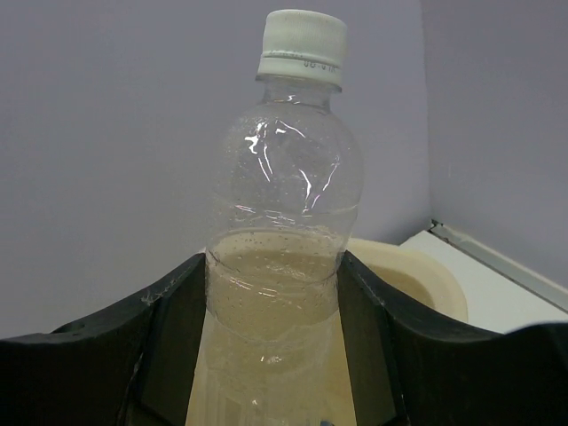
(1) Which one's further back, point column 224, row 359 or point column 156, row 128?
Solution: Point column 156, row 128.
(2) At what distance from the camera does the bottle at column 286, row 177 appear?
Solution: About 13.1 centimetres.
(3) Point column 35, row 305 — depth?
Solution: About 39.0 centimetres.
(4) Tell me how far it is between point column 156, row 128 and the bottle at column 286, row 177.
Solution: About 29.0 centimetres.
(5) How far back from the lens is point column 149, row 335?
Solution: About 8.3 centimetres.
(6) Which object lies further away from the lens, point column 9, row 211 or point column 275, row 213?
Solution: Point column 9, row 211.
